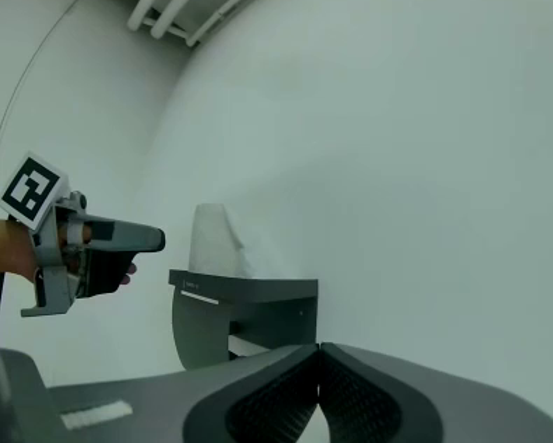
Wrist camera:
Estimate the distance between the camera and the holder seen at (248, 309). In cm, please. No need to be exact. -> about 34 centimeters
What's the camera's distance to the spot at (146, 129) in cm? No need to be exact. -> about 134 centimeters
Looking at this photo, what's the depth of the spot at (360, 115) in cm? No need to be exact. -> about 28 centimeters
Distance from camera to the spot at (172, 181): does it exceed 200 centimeters? -> no
Which one is more distant from the lens: the spot at (391, 86) or the spot at (506, 199)? -> the spot at (391, 86)
